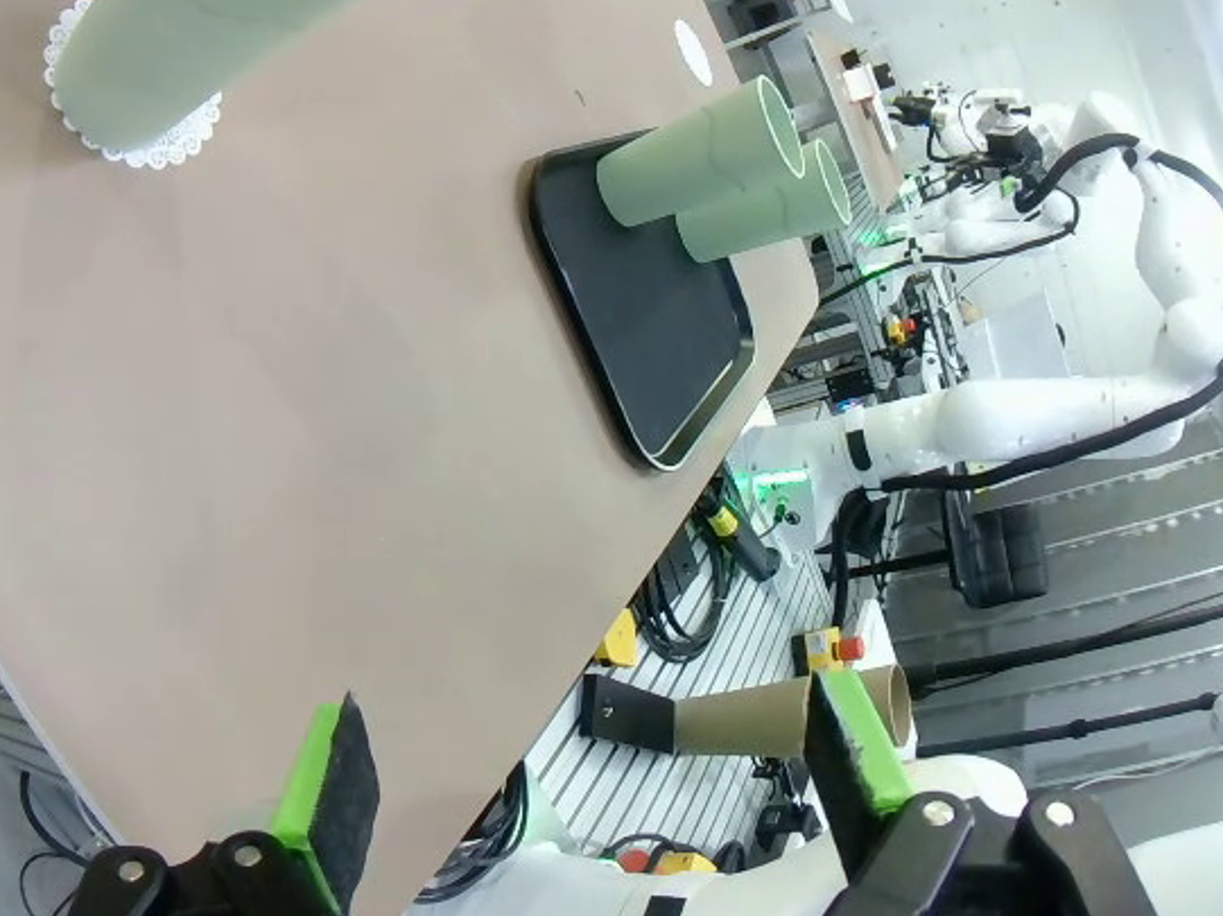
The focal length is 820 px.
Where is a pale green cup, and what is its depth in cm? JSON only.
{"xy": [735, 143], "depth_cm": 58.0}
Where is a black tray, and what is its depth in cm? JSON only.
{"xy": [658, 317], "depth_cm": 70.4}
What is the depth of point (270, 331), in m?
0.359
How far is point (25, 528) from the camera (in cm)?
24.1
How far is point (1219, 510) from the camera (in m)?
3.465
